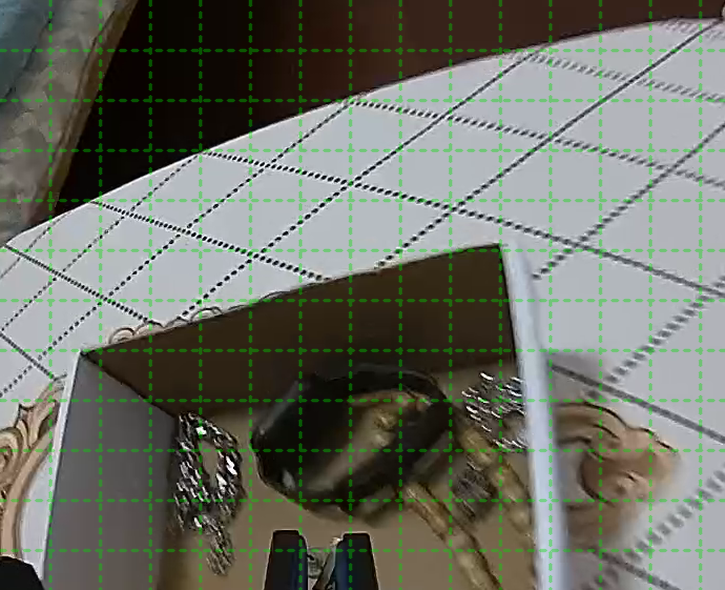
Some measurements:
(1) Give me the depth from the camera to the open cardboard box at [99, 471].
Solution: The camera is 23.5 cm from the open cardboard box at [99, 471].
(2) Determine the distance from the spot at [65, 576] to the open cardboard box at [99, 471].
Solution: That's roughly 4.7 cm.
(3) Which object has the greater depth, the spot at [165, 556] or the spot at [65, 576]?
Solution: That's the spot at [165, 556].
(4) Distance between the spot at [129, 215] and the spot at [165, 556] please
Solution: Straight line: 23.1 cm.
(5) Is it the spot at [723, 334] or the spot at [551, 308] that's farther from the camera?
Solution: I'd go with the spot at [551, 308].
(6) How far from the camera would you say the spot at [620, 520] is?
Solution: Roughly 20.2 cm.
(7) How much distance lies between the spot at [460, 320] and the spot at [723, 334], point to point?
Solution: My estimate is 10.5 cm.
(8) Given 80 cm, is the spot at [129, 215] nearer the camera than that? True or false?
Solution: True
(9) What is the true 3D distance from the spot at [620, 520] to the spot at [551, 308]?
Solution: It's about 9.0 cm.
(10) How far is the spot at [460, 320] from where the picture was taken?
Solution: The spot at [460, 320] sits about 22.5 cm away.
